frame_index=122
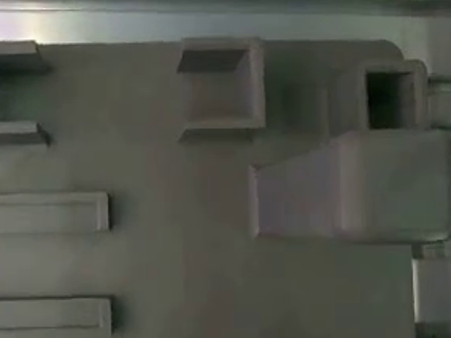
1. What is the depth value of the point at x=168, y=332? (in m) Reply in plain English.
Around 0.288 m.
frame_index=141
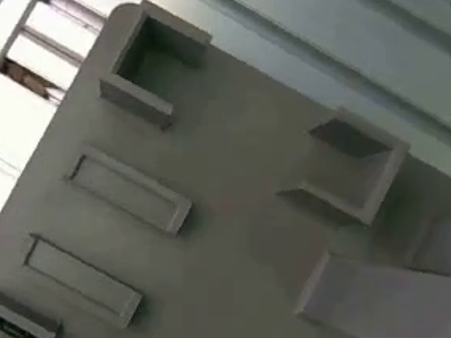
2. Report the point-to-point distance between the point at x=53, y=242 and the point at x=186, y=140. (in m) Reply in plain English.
Approximately 0.078 m.
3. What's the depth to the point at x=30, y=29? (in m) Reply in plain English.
Roughly 0.294 m from the viewpoint.
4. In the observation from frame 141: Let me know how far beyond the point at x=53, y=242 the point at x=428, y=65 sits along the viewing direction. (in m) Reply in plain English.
Just about 0.048 m.
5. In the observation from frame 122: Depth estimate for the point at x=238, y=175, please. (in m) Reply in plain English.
I'd say 0.299 m.
